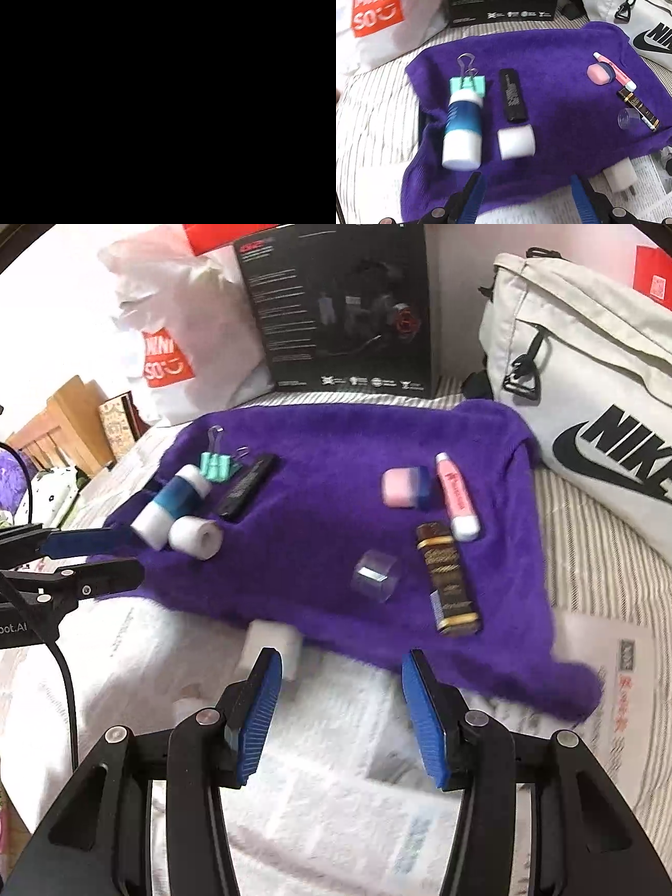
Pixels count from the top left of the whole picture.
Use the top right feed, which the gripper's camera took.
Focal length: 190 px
What gripper opening do I need for the white roll at [516, 143]? -> Looks like 33mm.
